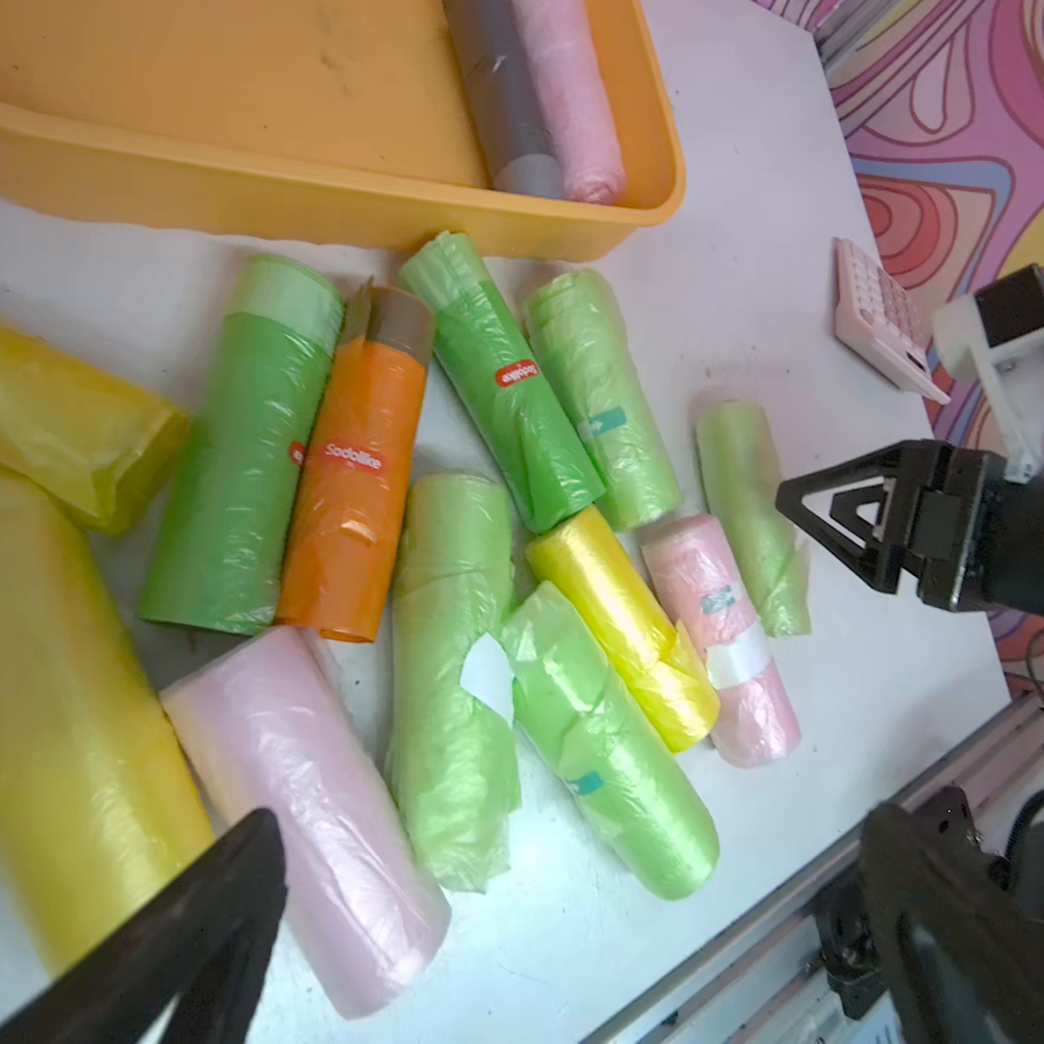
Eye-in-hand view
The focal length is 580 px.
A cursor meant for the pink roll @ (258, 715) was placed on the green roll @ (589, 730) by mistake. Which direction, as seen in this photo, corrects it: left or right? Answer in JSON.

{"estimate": "left"}

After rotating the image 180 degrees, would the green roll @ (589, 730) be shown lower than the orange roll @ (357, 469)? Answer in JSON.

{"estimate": "no"}

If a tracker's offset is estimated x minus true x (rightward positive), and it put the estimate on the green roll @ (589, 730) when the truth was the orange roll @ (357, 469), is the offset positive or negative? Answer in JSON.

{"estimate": "positive"}

